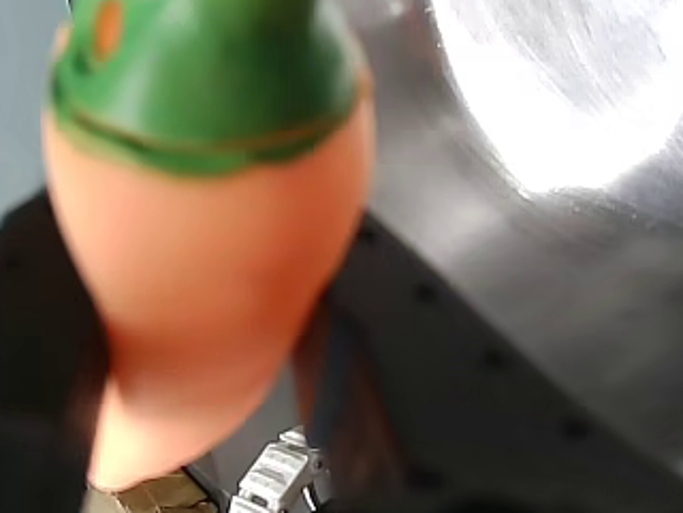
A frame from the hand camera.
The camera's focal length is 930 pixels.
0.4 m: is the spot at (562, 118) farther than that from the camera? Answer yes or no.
no
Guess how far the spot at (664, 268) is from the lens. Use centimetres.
24.9 cm
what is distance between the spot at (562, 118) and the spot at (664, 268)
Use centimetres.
5.4 cm
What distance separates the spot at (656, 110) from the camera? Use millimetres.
244 mm
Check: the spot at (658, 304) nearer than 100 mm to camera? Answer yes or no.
no
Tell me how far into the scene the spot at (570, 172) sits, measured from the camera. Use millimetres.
271 mm
